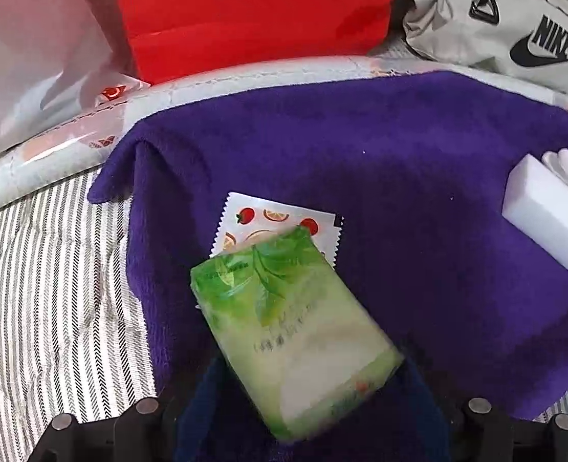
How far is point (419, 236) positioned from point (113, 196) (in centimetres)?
18.3

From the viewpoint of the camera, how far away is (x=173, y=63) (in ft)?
0.732

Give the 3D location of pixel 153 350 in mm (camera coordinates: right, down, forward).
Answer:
(-50, 43, 104)

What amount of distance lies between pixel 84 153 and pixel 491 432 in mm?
236

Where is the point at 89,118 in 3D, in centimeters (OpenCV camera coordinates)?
(-12.7, -7.5, 16.6)

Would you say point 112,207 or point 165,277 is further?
point 112,207

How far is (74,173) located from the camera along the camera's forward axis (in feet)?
0.624

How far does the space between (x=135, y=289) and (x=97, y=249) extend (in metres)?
0.068

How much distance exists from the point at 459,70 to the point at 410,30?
3.85 inches

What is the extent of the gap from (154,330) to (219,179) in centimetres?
9.5

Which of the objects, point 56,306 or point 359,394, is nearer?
point 359,394

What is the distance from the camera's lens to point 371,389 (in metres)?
0.103

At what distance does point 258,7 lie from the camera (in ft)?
0.647

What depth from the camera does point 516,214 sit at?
0.167m

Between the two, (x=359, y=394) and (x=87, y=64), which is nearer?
(x=359, y=394)

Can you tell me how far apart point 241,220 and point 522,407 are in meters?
0.171

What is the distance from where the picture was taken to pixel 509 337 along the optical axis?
138 mm

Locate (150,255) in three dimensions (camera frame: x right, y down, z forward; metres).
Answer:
(-0.056, 0.009, 0.123)

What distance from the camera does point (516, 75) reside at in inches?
9.44

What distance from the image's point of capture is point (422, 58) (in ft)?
0.918

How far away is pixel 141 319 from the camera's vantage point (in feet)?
0.480

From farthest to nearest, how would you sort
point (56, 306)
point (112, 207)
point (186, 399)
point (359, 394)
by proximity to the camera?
point (112, 207) > point (56, 306) > point (359, 394) > point (186, 399)

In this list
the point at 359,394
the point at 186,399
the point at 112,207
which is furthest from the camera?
the point at 112,207
